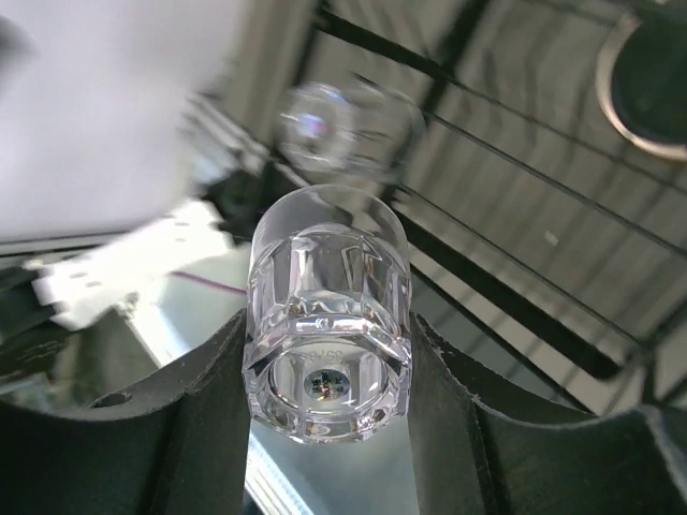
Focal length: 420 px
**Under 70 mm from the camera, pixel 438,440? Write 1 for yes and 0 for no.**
1

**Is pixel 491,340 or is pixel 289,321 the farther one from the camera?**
Pixel 491,340.

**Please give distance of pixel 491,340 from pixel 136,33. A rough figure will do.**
Approx. 652 mm.

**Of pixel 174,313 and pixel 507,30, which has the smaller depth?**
Pixel 507,30.

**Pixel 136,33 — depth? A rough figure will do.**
Approx. 616 mm.

